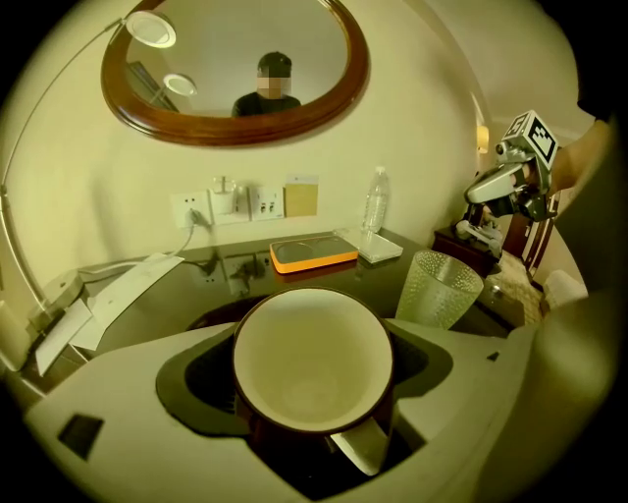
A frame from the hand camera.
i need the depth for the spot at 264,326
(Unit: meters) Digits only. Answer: 0.085
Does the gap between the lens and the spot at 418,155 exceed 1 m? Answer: no
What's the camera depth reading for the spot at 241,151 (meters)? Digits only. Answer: 0.303
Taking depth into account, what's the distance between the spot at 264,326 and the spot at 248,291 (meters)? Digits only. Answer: 0.150
